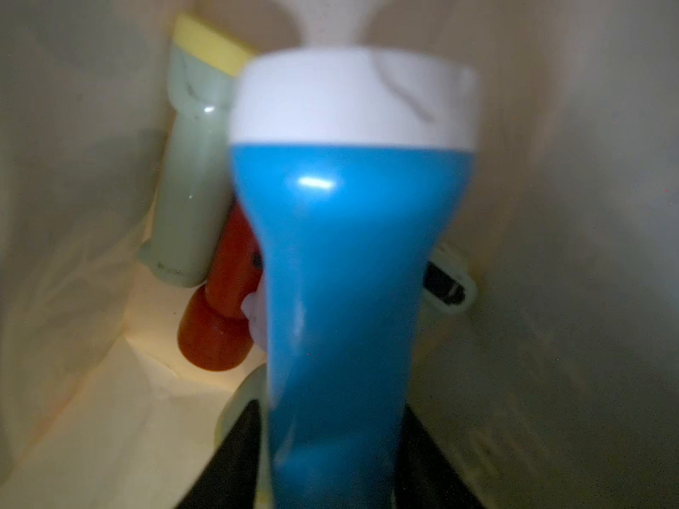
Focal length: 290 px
distant one of the spot at (278, 402), the pale green flashlight at (192, 198) = The pale green flashlight at (192, 198).
3D dist the inner red flashlight at (221, 317) to the spot at (251, 325) = 1.9cm.
